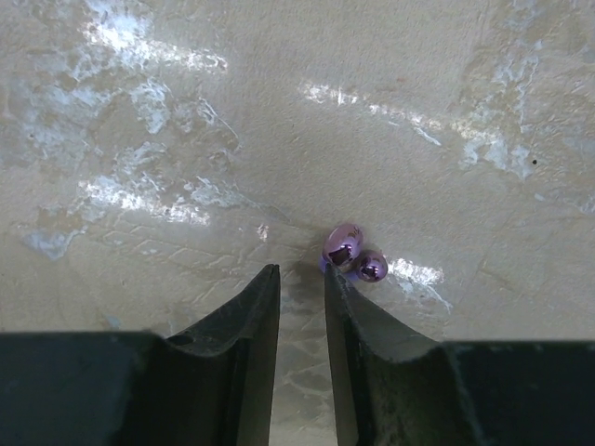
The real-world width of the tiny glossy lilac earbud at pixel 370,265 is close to 0.013 m.
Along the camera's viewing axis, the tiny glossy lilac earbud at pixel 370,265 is 0.154 m out.
